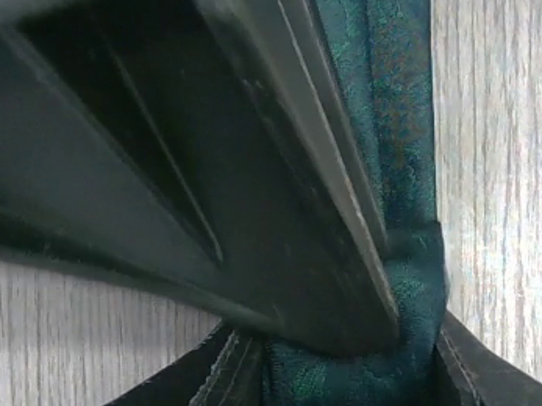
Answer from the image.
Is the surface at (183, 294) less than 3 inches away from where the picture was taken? no
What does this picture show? It shows a close-up of a dark teal piece of fabric on a light wood-grain surface, with a large dark gripper part in front of it and black gripper fingers at the bottom.
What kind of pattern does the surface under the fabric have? It has a streaky wood-grain pattern.
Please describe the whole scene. A strip of dark teal fabric lies on a pale, greyish wood-grain surface. A large, dark, smooth-looking part with raised edges covers much of the upper left and overlaps the fabric. Black ridged gripper fingers are visible along the bottom, on either side of the fabric.
